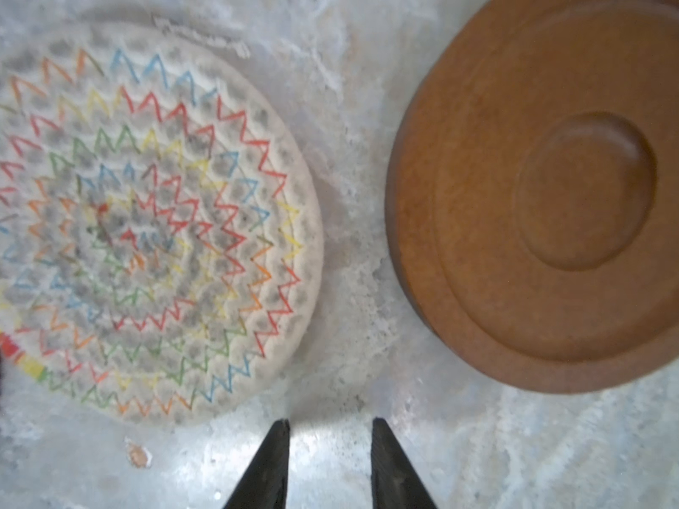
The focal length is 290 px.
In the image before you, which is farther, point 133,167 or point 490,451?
point 490,451

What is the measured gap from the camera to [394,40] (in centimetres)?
8.4

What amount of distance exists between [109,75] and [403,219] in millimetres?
86

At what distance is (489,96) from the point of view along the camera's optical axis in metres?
0.080

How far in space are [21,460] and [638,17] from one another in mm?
222

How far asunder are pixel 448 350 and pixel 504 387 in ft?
0.078

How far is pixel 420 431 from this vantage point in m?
0.098

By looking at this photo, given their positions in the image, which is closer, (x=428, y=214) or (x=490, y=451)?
(x=428, y=214)

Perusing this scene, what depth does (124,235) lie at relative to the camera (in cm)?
7.8

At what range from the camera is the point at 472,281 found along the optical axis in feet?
0.280

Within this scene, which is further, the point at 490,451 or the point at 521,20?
the point at 490,451

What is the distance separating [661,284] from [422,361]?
0.073 meters

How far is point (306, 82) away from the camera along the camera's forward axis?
83mm

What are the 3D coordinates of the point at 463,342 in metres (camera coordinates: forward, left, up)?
(0.086, -0.036, -0.025)

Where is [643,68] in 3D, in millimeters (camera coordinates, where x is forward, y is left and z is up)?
(82, -80, 45)

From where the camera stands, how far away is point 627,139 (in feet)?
0.279

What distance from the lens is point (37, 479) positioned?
91 mm

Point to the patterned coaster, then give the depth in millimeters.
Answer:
[130, 221], 78 millimeters
